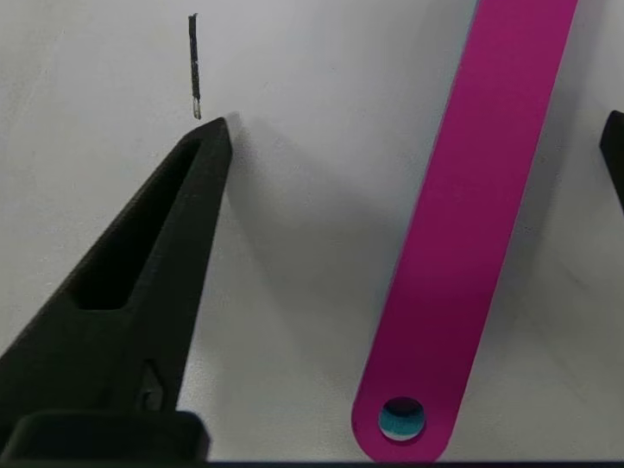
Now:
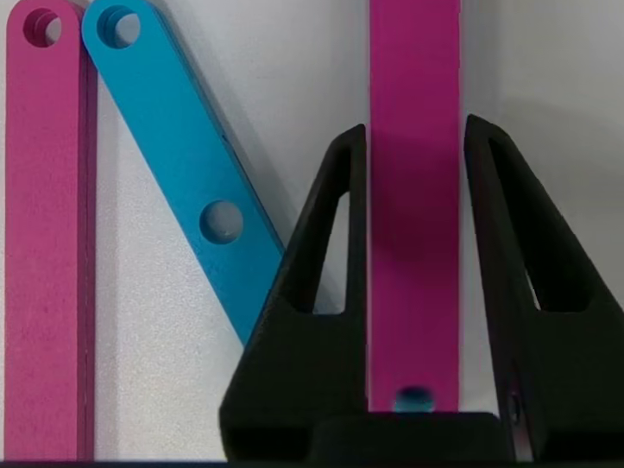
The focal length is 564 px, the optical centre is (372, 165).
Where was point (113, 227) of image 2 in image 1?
out of view
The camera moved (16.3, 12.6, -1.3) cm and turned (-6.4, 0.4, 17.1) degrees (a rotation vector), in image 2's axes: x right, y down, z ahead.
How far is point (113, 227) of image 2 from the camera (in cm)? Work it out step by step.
Same point in image 1: out of view, so can't triangulate
Depth by eye: about 13.5 cm
